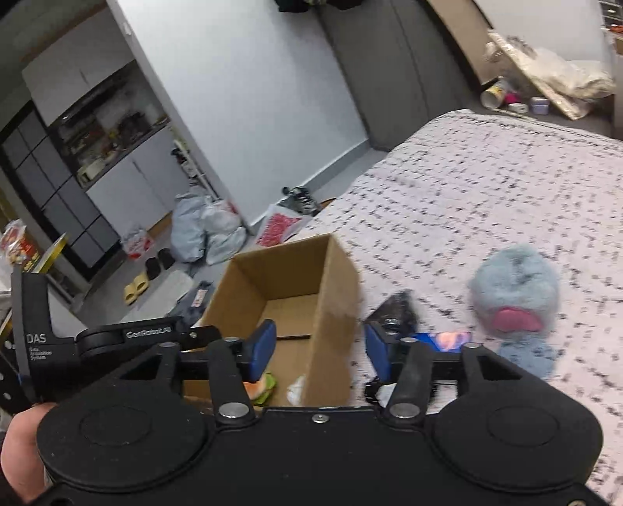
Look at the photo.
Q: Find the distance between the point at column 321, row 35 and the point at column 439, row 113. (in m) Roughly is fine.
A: Approximately 0.78 m.
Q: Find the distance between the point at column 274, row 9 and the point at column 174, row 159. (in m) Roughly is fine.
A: Approximately 1.52 m.
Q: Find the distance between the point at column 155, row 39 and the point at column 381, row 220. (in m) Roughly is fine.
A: Approximately 1.25 m.
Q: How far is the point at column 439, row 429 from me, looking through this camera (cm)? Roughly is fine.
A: The depth is 5 cm.
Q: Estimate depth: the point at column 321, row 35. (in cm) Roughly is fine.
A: 126 cm, roughly.
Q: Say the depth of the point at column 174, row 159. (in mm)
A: Estimated at 2118 mm.
